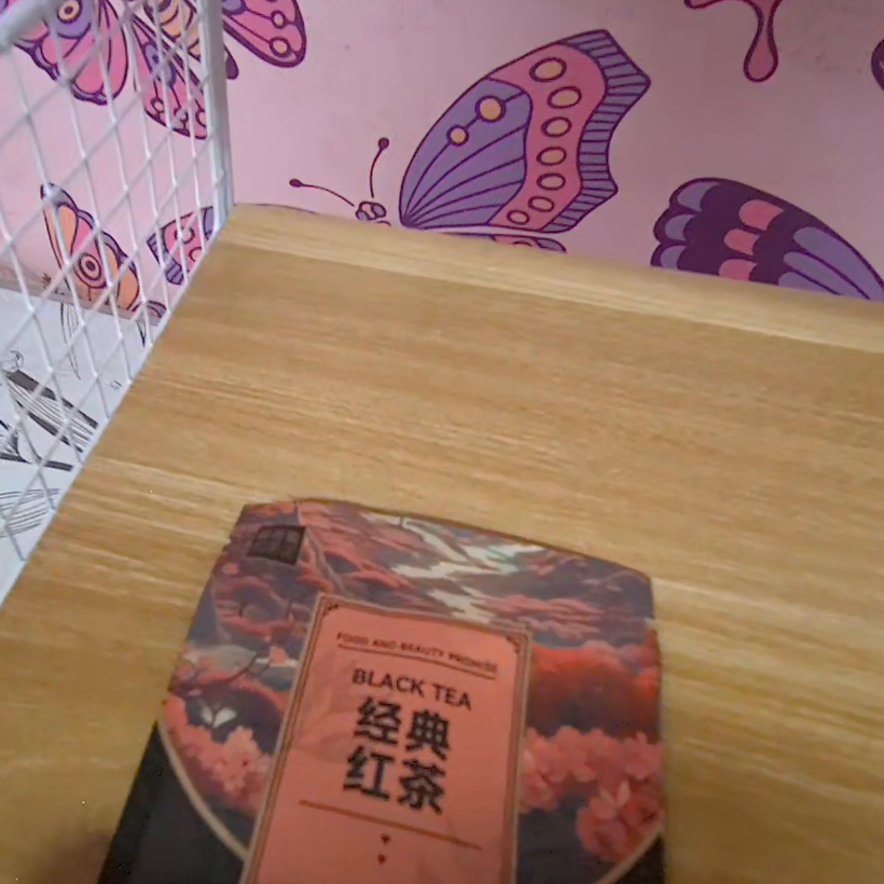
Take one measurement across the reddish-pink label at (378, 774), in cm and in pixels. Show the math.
Actual span ≈ 3.6 cm
Opposite edges: (280, 748), (515, 812)
Span in the image = √((515 − 280)² + (812 − 748)²) = 244 px
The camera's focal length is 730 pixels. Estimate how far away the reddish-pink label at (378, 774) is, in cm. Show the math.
Depth = focal length × actual span ÷ span in the image = 730 × 3.6 ÷ 244 = 10.8 cm
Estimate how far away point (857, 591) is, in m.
0.14
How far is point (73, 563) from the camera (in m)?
0.13
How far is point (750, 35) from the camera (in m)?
0.34
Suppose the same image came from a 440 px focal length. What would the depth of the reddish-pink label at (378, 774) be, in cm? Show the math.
Depth = focal length × actual span ÷ span in the image = 440 × 3.6 ÷ 244 = 6.5 cm
